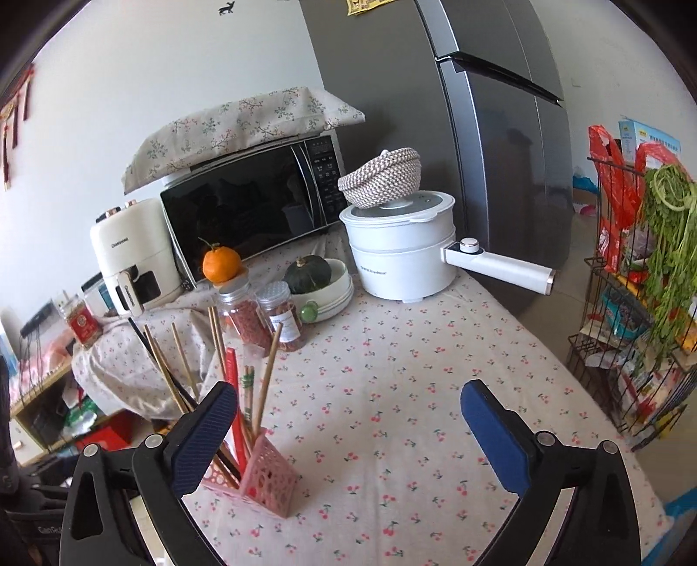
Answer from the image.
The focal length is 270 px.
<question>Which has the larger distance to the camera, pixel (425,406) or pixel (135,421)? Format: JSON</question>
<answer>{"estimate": "pixel (135,421)"}</answer>
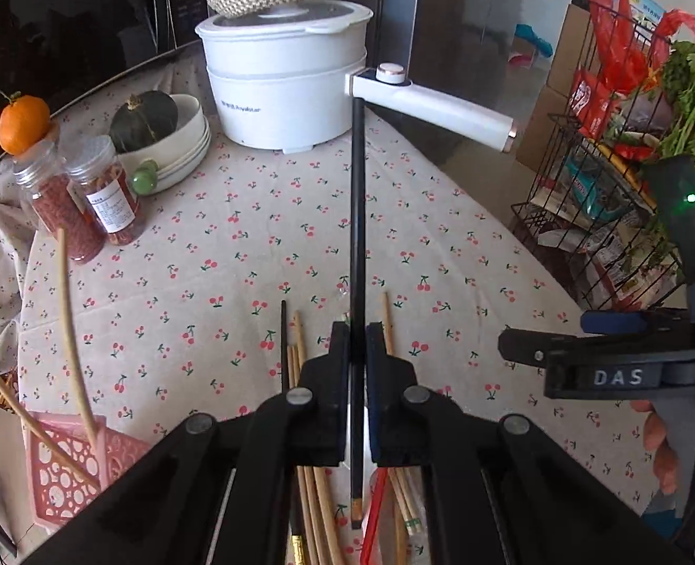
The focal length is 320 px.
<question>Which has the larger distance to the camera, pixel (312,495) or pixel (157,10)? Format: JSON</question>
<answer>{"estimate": "pixel (157,10)"}</answer>
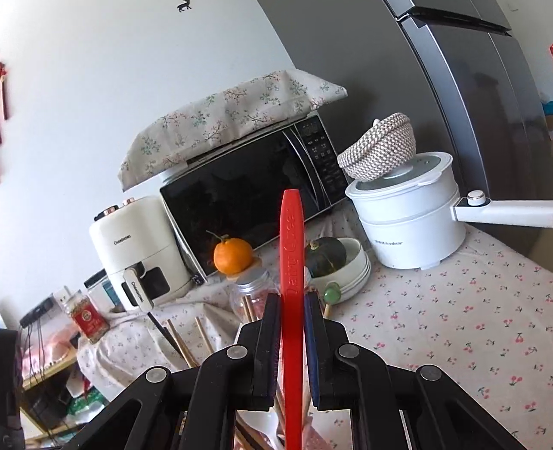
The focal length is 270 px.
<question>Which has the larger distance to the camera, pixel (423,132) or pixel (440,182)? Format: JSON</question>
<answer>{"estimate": "pixel (423,132)"}</answer>
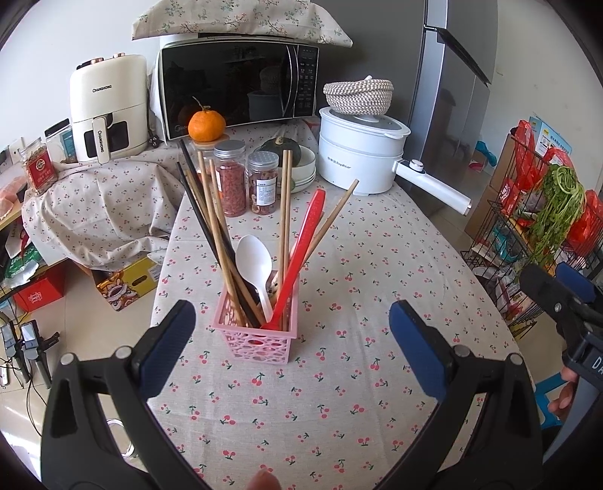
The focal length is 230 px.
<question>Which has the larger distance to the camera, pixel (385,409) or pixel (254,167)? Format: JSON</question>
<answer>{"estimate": "pixel (254,167)"}</answer>
